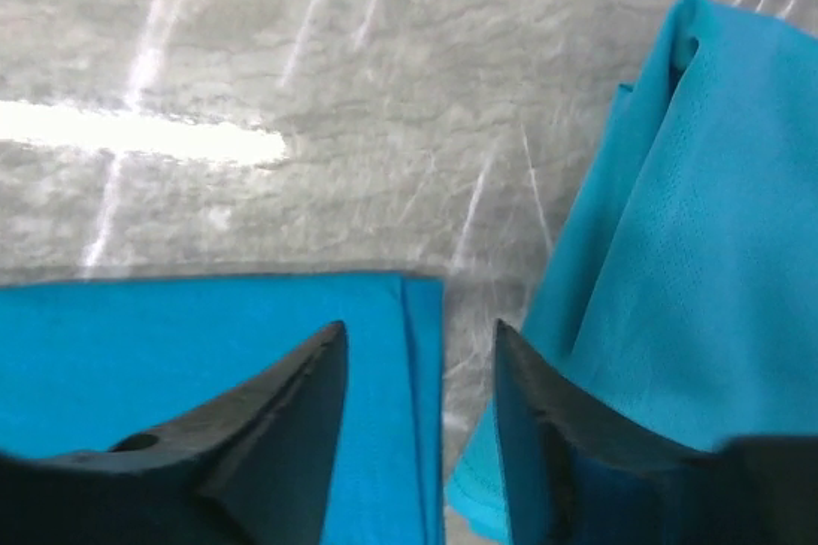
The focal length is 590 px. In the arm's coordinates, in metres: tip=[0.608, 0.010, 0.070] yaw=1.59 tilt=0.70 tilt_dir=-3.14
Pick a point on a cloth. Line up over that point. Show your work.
Cloth: pixel (60, 365)
Where the gripper would land: (422, 293)
Error right in the image ≈ -0.124 m
Error up in the image ≈ -0.024 m
Image right, in the arm's axes = (cos(yaw), sin(yaw)) = (cos(1.59), sin(1.59)) = (-0.019, 1.000)
Image up, in the arm's axes = (-sin(yaw), cos(yaw)) = (-1.000, -0.019)
Move = error right · image right + error up · image up = -0.124 · (-0.019, 1.000) + (-0.024) · (-1.000, -0.019) = (0.026, -0.124) m
New position = tip + move = (0.608, 0.010) + (0.026, -0.124) = (0.634, -0.114) m
Length of the move = √(0.026² + (-0.124)²) = 0.127 m
Lined up already (within 0.02 m)? 0.127 ≥ 0.02, so no
